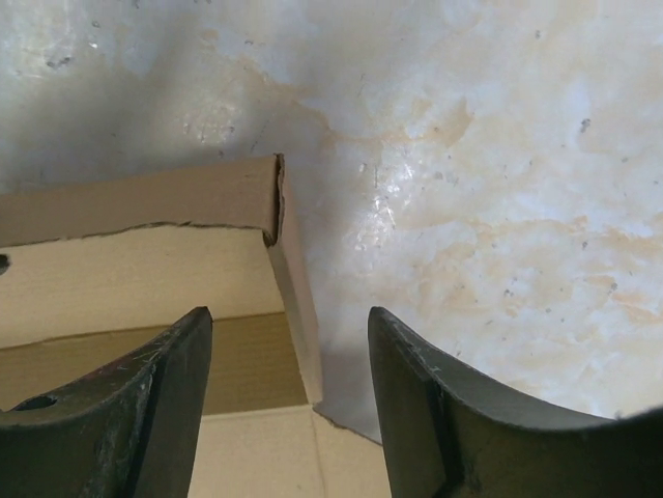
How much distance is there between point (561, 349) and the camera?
0.798ft

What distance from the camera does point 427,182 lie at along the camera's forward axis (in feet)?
0.676

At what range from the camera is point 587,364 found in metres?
0.248

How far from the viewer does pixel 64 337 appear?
22.8cm

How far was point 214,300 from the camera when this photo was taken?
0.219 m

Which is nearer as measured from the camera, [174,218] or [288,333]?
[174,218]

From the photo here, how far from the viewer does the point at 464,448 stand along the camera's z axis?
0.213 feet

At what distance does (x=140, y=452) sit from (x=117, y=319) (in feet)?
0.543

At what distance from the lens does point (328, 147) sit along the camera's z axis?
19.8 centimetres

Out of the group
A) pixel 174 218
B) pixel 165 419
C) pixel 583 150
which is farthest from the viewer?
pixel 583 150

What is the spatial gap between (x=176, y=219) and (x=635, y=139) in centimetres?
19.7

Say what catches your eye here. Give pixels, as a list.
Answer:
- corner wall [298,291]

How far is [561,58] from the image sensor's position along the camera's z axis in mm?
189

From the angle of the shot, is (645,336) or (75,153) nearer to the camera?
(75,153)

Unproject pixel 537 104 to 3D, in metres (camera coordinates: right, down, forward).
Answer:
(0.087, -0.061, 0.196)

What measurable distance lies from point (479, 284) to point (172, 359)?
0.170 metres

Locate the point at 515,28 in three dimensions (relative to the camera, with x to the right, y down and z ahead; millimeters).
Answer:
(73, -88, 184)

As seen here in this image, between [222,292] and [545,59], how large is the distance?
0.174 m
